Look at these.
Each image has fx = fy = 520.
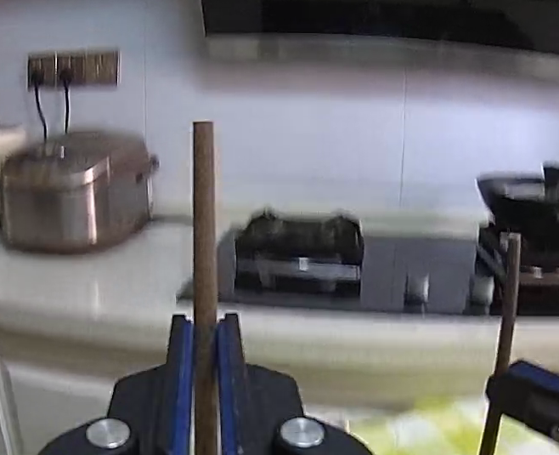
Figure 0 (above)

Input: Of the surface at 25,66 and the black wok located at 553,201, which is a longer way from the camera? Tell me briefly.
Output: The surface at 25,66 is the more distant one.
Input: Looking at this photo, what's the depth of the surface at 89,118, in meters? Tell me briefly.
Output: The surface at 89,118 sits about 1.210 meters away.
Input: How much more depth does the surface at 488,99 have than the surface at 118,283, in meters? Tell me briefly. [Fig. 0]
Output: 0.341 meters farther.
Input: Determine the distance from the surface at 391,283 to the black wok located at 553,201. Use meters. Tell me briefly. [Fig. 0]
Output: Just about 0.302 meters.
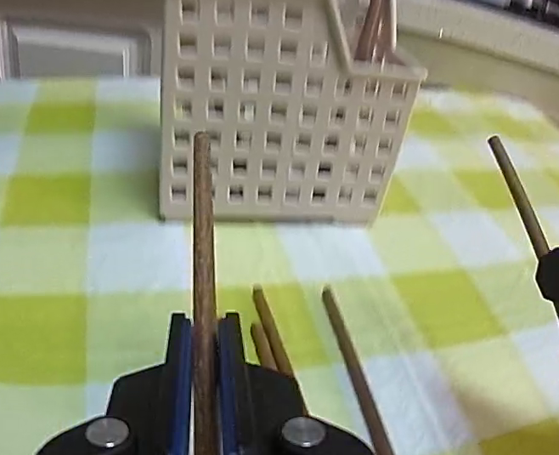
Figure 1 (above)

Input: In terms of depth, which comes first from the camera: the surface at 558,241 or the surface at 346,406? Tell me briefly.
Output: It looks like the surface at 346,406 is nearer.
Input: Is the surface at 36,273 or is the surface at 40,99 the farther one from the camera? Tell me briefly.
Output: The surface at 40,99 sits farther back.
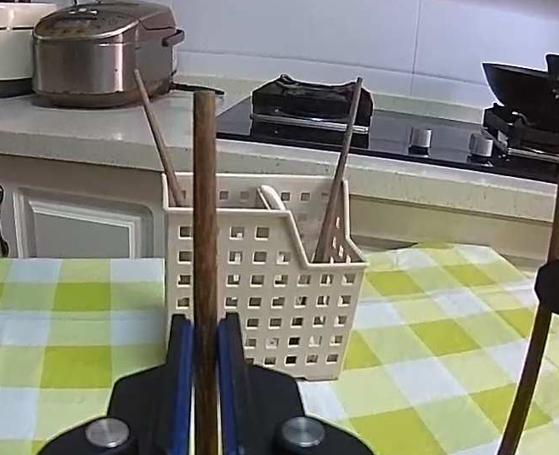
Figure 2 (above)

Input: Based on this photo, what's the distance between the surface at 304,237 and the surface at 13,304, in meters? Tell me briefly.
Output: Around 0.284 meters.
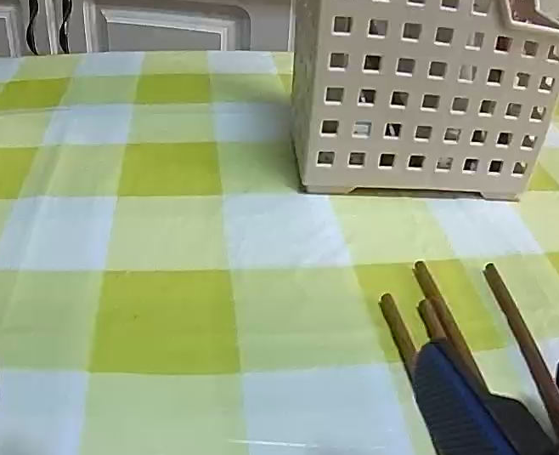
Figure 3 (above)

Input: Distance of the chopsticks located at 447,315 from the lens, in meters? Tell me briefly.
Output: It's about 0.216 meters away.
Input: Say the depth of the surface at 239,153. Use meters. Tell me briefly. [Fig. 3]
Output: I'd say 0.314 meters.
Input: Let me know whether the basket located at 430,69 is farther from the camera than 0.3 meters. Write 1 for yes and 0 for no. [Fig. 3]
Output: 0
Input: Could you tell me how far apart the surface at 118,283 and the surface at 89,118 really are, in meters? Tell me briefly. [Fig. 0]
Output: About 0.595 meters apart.
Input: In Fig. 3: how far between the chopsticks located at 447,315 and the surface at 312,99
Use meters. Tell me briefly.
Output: Around 0.120 meters, point to point.
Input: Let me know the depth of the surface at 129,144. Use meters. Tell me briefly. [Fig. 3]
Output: I'd say 0.312 meters.
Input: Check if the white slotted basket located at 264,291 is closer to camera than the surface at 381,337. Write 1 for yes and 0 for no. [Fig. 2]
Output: 1
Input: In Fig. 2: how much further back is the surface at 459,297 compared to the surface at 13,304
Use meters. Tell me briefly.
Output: It's 0.117 meters farther away.
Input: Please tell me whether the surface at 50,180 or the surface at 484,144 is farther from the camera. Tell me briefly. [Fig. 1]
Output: The surface at 484,144 is further away.
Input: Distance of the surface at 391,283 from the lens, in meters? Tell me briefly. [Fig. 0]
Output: 0.831 meters, roughly.
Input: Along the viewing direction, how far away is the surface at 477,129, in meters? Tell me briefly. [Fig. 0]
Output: 1.144 meters or so.
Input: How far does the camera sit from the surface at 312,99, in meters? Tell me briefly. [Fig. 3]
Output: Roughly 0.251 meters from the viewpoint.
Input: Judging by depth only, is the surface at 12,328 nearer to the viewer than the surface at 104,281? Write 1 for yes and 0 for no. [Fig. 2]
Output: 1
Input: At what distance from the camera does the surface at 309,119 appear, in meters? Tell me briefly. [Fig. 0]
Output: Around 1.170 meters.
